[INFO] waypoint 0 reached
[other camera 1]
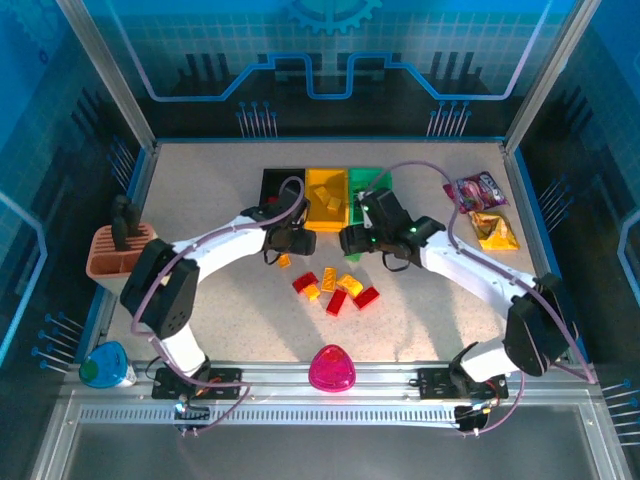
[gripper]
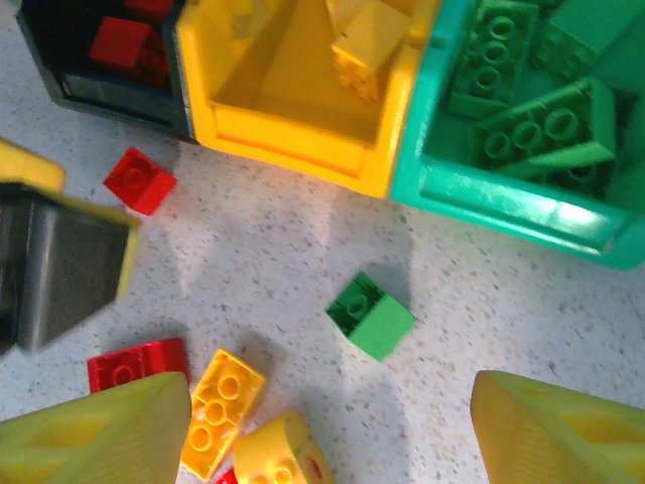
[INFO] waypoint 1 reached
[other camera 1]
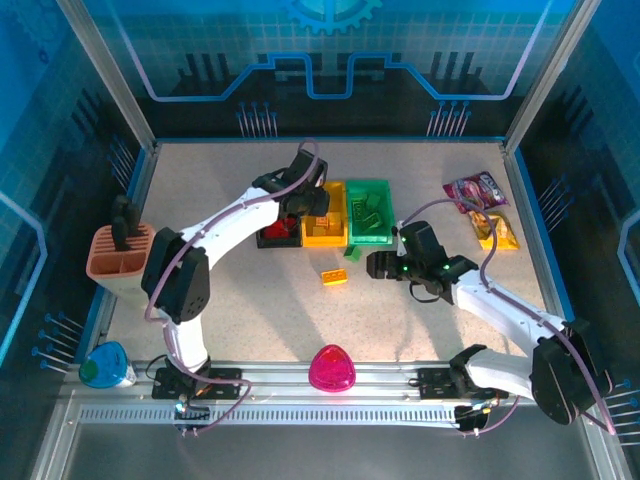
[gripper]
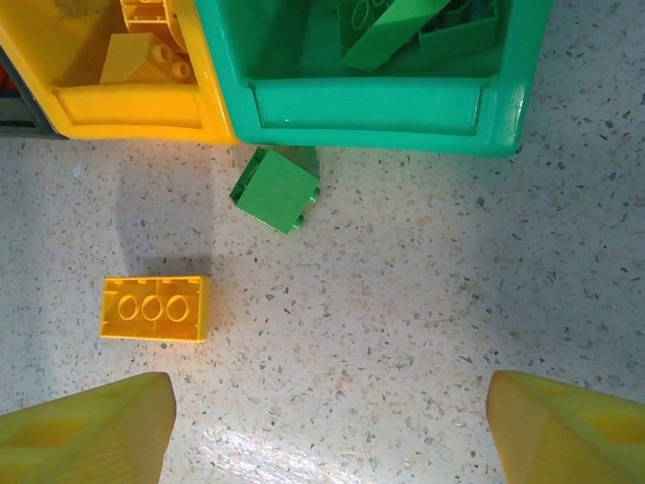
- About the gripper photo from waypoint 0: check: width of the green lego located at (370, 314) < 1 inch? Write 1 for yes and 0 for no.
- 0
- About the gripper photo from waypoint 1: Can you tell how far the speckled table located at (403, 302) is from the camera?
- 7.1 inches
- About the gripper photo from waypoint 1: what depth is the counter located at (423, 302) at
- 6.9 inches
